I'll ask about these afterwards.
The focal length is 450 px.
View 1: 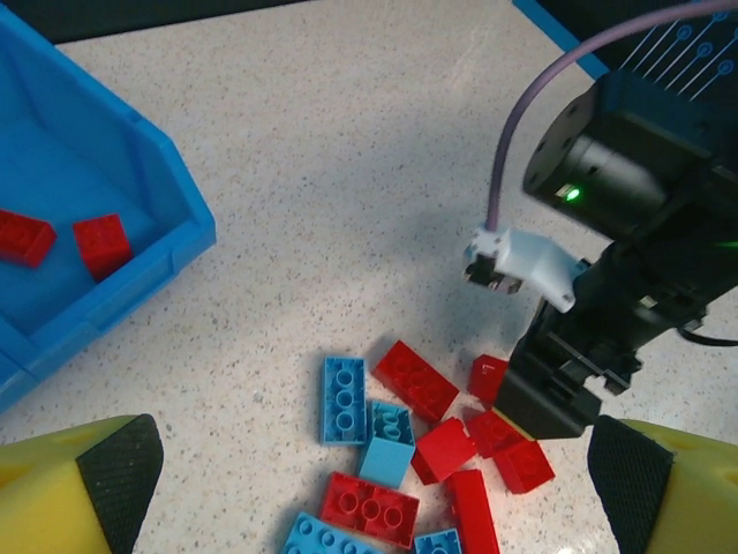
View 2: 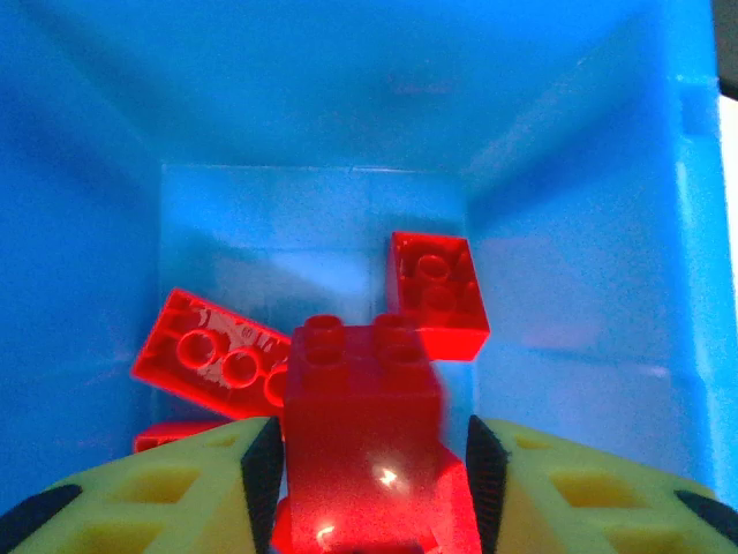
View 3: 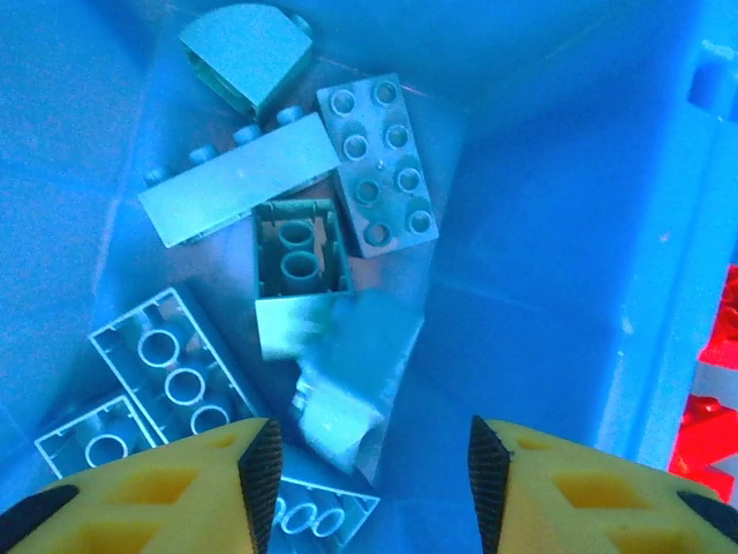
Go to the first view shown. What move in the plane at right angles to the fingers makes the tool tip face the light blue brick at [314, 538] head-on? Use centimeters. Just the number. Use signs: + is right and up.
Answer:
(-3.9, -20.9)
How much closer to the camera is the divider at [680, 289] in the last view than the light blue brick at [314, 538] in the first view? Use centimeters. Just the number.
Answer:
19.9
